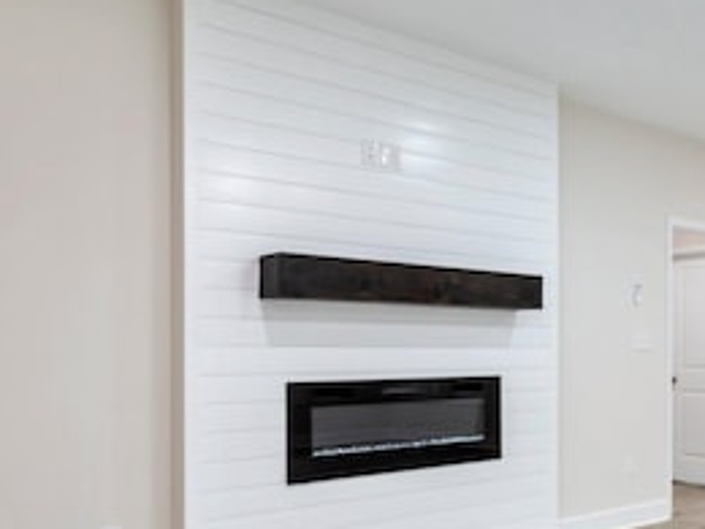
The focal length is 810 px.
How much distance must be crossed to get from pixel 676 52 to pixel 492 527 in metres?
2.79

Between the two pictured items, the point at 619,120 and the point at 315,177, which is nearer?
the point at 315,177

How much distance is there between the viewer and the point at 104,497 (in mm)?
3510

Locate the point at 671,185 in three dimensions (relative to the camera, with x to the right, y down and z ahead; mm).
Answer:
(2328, -583, 5689)

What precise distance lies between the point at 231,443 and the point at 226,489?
20cm

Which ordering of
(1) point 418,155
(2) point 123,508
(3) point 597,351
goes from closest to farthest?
(2) point 123,508 < (1) point 418,155 < (3) point 597,351

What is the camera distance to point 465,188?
447 centimetres

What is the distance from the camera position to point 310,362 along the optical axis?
12.7ft

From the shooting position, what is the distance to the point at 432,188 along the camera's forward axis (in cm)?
436

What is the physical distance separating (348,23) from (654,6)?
1.47 m

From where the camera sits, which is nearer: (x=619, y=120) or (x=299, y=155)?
(x=299, y=155)

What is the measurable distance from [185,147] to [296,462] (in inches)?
57.3

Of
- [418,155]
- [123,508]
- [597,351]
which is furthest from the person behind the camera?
[597,351]

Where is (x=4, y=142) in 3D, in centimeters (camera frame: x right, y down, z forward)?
(-128, -44, 348)

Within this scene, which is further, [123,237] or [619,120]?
[619,120]

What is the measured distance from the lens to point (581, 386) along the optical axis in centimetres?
502

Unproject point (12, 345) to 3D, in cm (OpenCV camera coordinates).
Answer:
(-126, 33, 340)

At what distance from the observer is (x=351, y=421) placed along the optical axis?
397cm

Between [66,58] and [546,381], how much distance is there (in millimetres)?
2889

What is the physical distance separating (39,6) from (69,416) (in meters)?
1.62

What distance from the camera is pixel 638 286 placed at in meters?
5.38

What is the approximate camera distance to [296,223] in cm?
391

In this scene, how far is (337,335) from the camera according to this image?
3965mm
